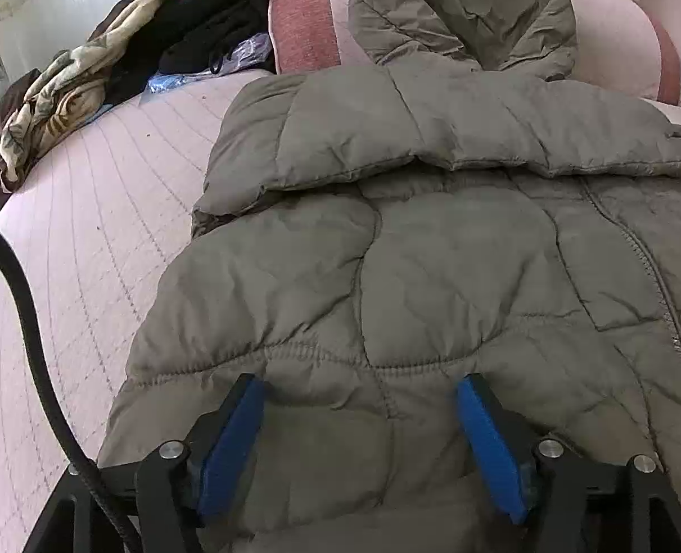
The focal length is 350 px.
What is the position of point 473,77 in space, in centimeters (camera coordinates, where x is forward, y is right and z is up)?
(21.7, 9.8, 15.3)

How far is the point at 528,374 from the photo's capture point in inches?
3.98

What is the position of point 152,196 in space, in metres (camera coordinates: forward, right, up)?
(0.276, -0.172, 0.074)

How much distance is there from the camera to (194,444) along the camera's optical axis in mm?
74

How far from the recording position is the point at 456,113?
0.587 ft

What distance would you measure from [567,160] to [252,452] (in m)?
0.219

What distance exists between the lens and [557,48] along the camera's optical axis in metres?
0.283

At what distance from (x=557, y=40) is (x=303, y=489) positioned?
0.477 meters

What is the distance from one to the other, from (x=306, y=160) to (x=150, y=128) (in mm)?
364

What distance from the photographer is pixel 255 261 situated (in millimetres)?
149

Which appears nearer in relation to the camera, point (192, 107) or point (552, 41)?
point (552, 41)

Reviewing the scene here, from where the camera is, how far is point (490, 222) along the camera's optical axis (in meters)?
0.153

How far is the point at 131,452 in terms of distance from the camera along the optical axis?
96 millimetres

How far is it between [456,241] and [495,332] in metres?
0.048

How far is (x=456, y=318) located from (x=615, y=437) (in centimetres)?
7.4

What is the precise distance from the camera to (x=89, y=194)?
313 mm

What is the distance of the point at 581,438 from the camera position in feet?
0.263

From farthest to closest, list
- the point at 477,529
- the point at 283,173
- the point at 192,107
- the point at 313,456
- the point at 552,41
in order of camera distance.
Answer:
1. the point at 192,107
2. the point at 552,41
3. the point at 283,173
4. the point at 313,456
5. the point at 477,529

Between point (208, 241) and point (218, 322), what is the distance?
58mm

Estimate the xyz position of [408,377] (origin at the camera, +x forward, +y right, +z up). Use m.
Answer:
(0.108, 0.022, -0.033)

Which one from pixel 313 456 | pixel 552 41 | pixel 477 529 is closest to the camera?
pixel 477 529

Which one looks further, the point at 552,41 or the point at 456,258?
the point at 552,41

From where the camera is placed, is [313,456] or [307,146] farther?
[307,146]
